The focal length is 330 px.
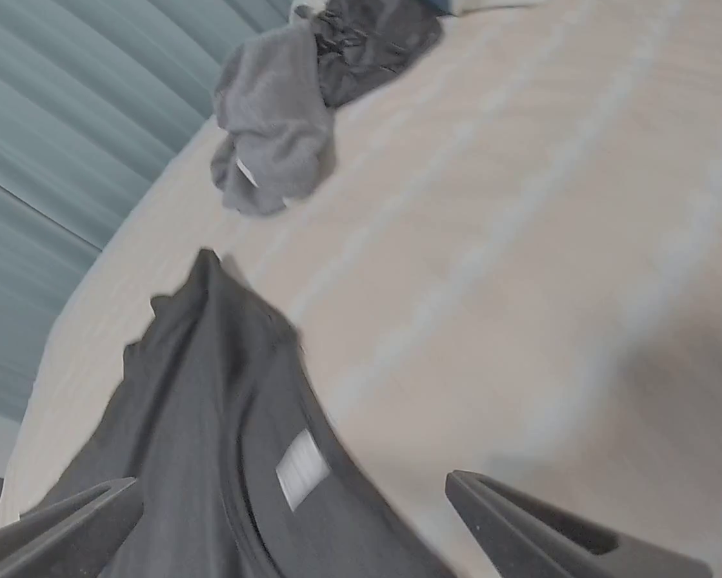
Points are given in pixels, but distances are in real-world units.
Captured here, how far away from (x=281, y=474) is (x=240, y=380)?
74 mm

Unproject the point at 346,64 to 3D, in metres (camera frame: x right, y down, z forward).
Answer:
(-0.006, -0.249, 0.339)

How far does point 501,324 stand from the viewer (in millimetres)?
146

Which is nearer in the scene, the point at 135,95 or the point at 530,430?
the point at 530,430

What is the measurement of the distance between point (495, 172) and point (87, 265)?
5.640ft

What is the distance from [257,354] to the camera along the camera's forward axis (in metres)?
0.203

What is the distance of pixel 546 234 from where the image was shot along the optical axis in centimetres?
15.5

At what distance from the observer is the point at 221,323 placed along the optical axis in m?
0.237

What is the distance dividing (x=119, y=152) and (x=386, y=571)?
155.9cm

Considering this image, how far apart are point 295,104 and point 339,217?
141 mm

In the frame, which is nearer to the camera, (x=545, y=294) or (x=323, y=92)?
(x=545, y=294)

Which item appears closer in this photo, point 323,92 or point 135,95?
point 323,92

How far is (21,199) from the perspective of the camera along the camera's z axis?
3.113 feet

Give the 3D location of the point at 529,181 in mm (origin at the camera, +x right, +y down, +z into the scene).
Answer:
(93, -58, 176)

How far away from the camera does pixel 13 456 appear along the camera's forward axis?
0.557m

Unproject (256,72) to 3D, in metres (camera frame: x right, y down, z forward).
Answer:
(-0.093, -0.216, 0.287)

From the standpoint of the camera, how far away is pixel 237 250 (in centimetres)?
31.5

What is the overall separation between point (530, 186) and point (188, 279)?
291 mm

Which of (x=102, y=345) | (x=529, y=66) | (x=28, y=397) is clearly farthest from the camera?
(x=28, y=397)

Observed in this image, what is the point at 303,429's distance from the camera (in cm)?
16.1

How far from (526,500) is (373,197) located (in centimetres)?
20.7

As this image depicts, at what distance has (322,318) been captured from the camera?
0.670ft

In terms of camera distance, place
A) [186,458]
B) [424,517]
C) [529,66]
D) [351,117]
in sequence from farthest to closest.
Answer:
[351,117], [529,66], [186,458], [424,517]
